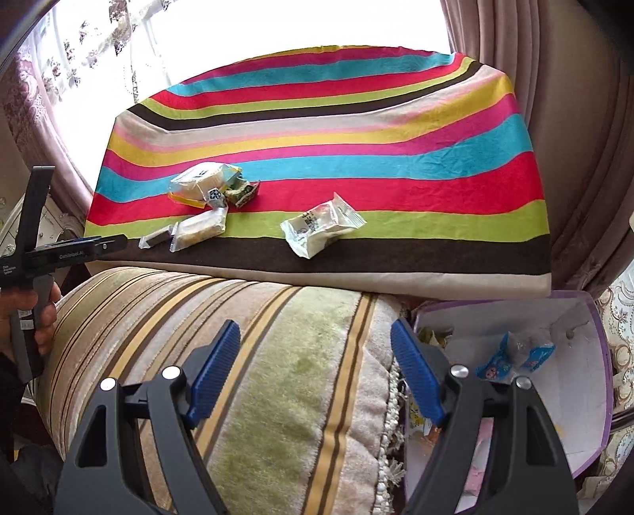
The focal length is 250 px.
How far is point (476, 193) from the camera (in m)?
0.265
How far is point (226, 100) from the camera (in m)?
0.524
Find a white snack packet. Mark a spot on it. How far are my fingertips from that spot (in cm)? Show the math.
Where the fingertips would meet: pixel (318, 328), depth ≈ 12.9 cm
White snack packet: pixel (320, 226), depth ≈ 24.4 cm
Ahead = object depth - fingertip depth = 24.4 - 12.9 = 11.5 cm
Right of the fingertips ≈ 0.3 cm
Down from the fingertips ≈ -7.1 cm
Total distance = sqrt(ahead^2 + right^2 + down^2) = sqrt(11.5^2 + 0.3^2 + (-7.1)^2) = 13.5 cm
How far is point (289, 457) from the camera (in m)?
0.094
